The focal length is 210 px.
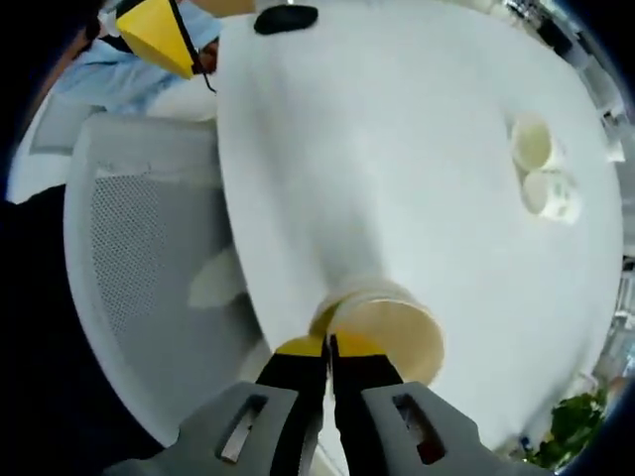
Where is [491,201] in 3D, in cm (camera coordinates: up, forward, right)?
(4.4, 18.3, 18.5)

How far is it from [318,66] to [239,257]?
0.785ft

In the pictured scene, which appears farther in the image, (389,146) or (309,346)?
(389,146)

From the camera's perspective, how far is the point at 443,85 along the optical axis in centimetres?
17.7

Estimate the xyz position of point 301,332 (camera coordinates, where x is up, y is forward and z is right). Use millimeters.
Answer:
(-96, 206, -28)

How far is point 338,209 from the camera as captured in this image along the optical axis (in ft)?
0.64

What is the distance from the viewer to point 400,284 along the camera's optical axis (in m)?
0.20

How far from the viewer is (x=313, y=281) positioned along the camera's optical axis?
20.1 centimetres

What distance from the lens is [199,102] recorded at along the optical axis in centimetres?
40.6

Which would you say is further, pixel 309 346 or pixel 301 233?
pixel 301 233

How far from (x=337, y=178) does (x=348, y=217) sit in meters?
0.04

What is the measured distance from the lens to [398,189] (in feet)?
0.62

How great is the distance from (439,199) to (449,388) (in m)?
0.25

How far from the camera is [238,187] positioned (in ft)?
0.66

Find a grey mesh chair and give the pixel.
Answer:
(139, 248)

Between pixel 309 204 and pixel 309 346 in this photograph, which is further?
pixel 309 204

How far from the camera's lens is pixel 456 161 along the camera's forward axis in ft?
0.60

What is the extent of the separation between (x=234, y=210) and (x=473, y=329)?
30.5 centimetres
